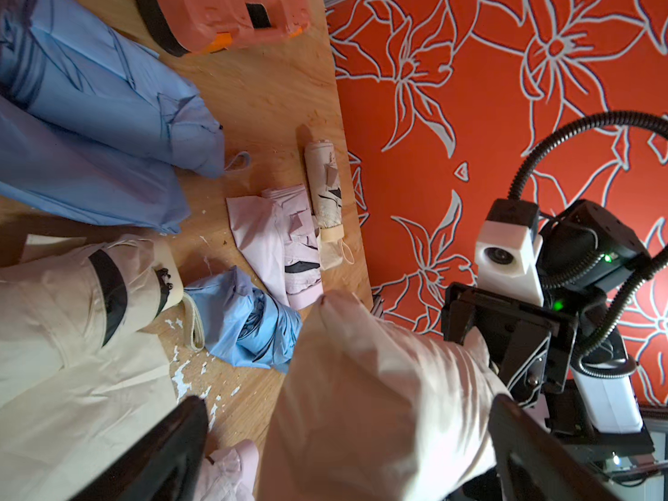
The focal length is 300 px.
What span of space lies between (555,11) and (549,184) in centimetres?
32.3

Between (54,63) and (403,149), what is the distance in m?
0.680

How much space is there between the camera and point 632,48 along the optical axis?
0.538 metres

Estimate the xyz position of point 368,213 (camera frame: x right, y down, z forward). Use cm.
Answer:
(9.8, -9.8, 82.6)

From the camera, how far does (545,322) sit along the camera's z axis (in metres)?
0.236

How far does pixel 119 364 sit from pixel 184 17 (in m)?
0.256

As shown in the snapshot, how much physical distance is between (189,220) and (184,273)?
0.048 meters

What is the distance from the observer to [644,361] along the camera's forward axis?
2.182 feet

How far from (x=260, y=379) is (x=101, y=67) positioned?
0.319m

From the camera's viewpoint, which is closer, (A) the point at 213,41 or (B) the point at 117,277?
(B) the point at 117,277

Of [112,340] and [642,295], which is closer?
[112,340]

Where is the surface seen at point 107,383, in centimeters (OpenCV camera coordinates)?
(-14.7, 8.1, 20.8)

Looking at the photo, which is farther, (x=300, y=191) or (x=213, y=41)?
(x=300, y=191)

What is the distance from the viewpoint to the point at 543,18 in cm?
57.8

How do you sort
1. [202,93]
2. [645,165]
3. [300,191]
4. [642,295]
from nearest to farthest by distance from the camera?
[202,93], [300,191], [645,165], [642,295]

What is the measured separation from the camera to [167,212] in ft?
0.862

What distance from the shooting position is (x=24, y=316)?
0.152 m

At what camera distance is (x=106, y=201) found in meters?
0.198

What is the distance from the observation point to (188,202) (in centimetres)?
29.9

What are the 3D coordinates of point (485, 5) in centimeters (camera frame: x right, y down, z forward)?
(32.1, -48.8, 61.0)

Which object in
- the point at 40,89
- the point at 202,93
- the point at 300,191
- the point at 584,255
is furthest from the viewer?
the point at 300,191

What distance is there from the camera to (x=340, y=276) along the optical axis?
2.043ft

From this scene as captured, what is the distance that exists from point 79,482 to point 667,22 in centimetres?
97.7
